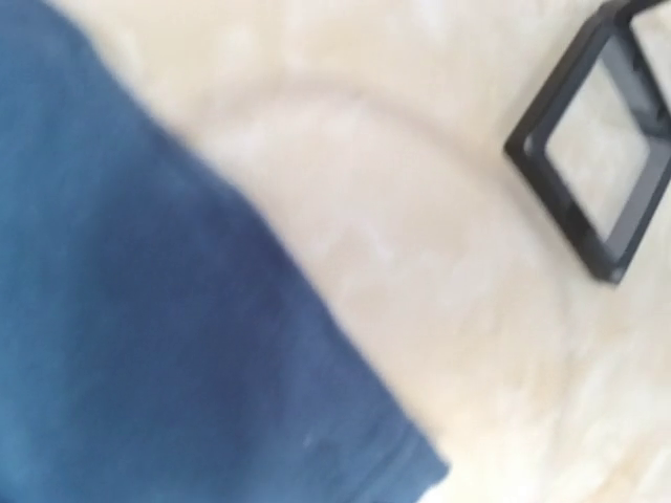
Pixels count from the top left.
Tell me which of the point at (464, 292) and the point at (206, 313) is more distant from the lens. -> The point at (464, 292).
Depth check: is the point at (271, 214) in front of the point at (470, 166) from the camera's point of view? Yes or no? -> Yes.
When you look at this picture and think about how far things are from the camera, which would you say is nearer, the point at (430, 168) or the point at (25, 213)? -> The point at (25, 213).
Please tell me the depth of the point at (302, 214) as seen from the camera. (in metres) Roughly is fine. -> 0.13 meters.
dist the point at (206, 313) to the point at (430, 168) (metres)? Roughly is fine. -> 0.07 meters.
